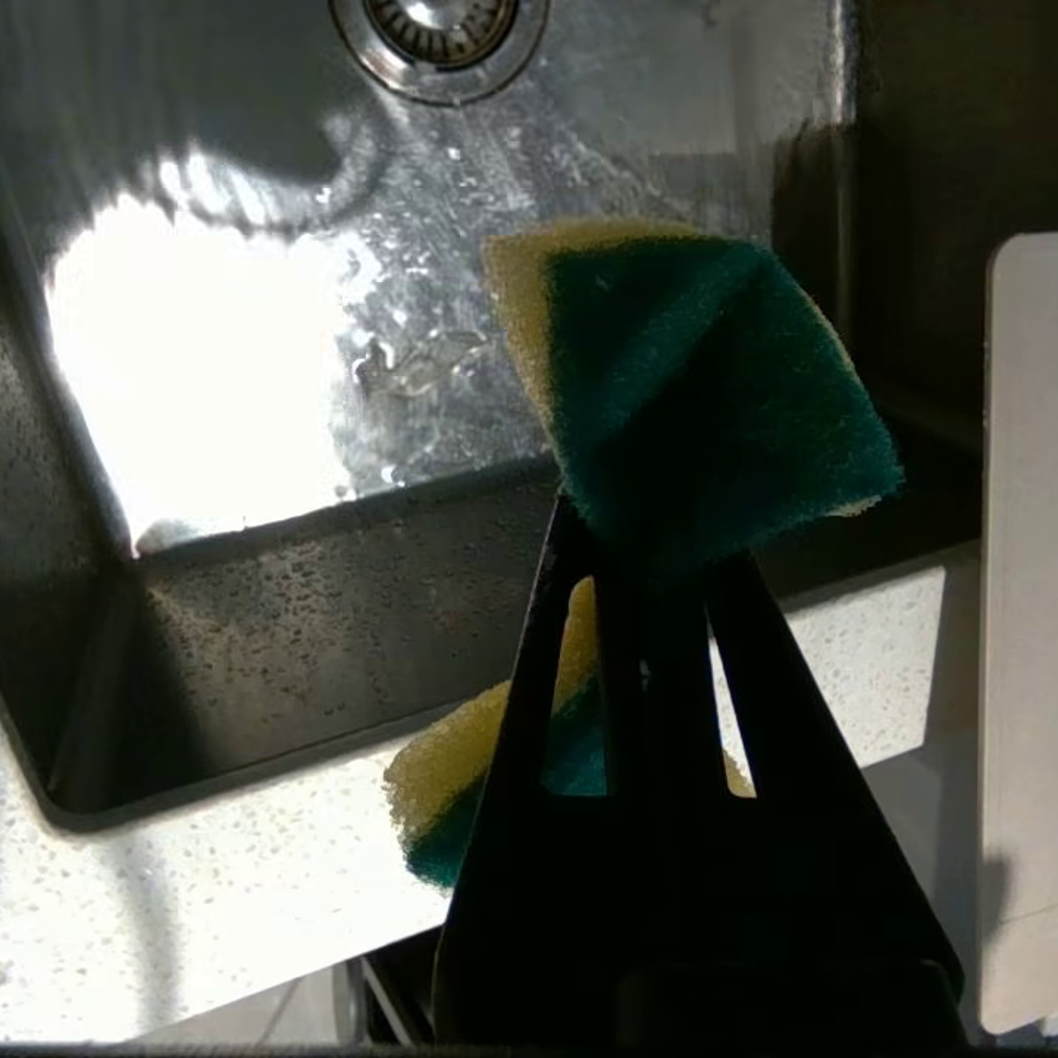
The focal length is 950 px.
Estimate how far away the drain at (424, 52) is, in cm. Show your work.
True span ≈ 9.5 cm
Edge pixels: (353, 52), (532, 52)
Apparent span = 532 − 353 = 179 px
Distance from the camera = focal length × true span ÷ apparent span = 950 × 9.5 ÷ 179 = 50.4 cm
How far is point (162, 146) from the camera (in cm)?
46.4
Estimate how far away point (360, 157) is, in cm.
49.6
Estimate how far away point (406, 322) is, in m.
0.531
